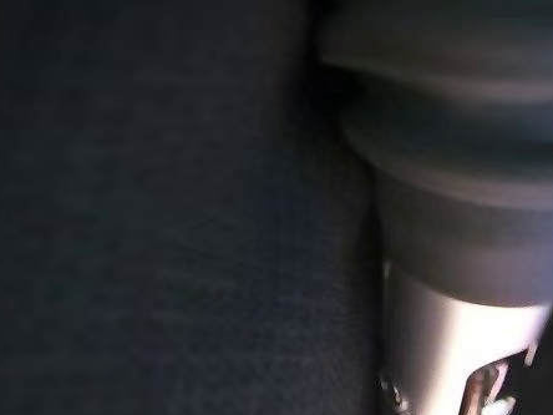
With the spot at pixel column 148, row 233 set to zero depth, the spot at pixel column 486, row 385 sits at 2.0 cm.
The estimated depth of the spot at pixel column 277, row 49 from the camera is 6.1 cm.
Looking through the camera, the spot at pixel column 517, row 342 is about 7.1 cm away.
The Euclidean distance from the spot at pixel column 517, row 342 to the spot at pixel column 148, row 233 measures 6.6 cm.
The estimated distance from the spot at pixel column 325, row 16 to the spot at pixel column 217, row 355 is 5.4 cm.
From the lens, the spot at pixel column 217, row 355 is about 5.6 cm away.
A string stretched from the spot at pixel column 486, row 385 to the spot at pixel column 452, row 367 would measure 0.8 cm.
Relative to the camera, the spot at pixel column 452, row 367 sits at a depth of 7.1 cm.
